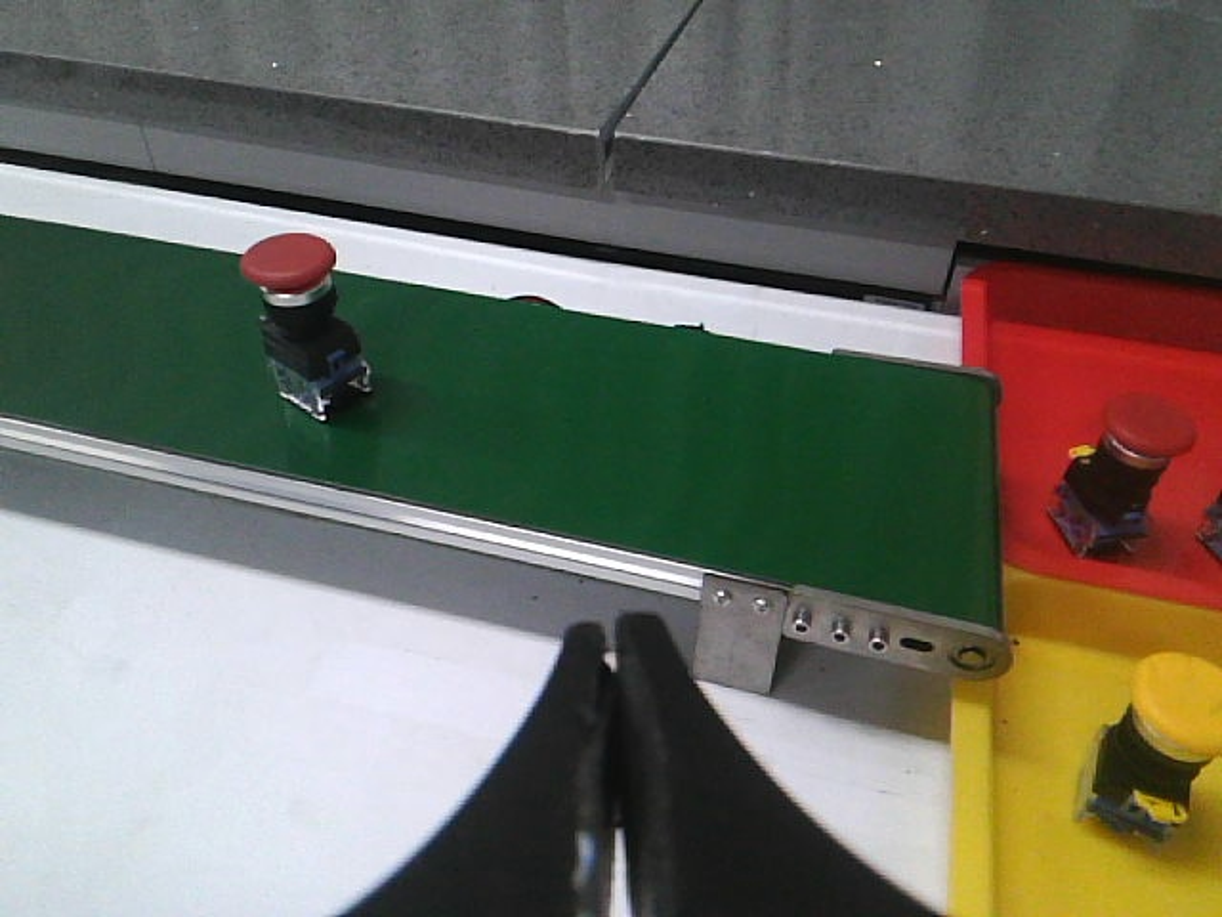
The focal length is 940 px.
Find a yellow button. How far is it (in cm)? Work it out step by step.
Pixel: (1177, 686)
Edges: (1177, 654), (1177, 757)
Span in the image = 757 - 654 = 103 px
Actual span ≈ 3.5 cm
Depth = focal length × actual span / span in the image = 940 × 3.5 / 103 = 31.9 cm
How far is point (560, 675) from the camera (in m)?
0.095
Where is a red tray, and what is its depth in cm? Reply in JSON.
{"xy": [1072, 339], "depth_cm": 57.7}
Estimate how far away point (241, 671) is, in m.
0.411
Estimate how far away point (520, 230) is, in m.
0.667
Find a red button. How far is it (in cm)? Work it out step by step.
Pixel: (291, 262)
Edges: (241, 263), (333, 263)
Span in the image = 333 - 241 = 92 px
Actual span ≈ 3.6 cm
Depth = focal length × actual span / span in the image = 940 × 3.6 / 92 = 36.8 cm
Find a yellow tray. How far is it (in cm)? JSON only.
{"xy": [1024, 860], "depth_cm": 34.5}
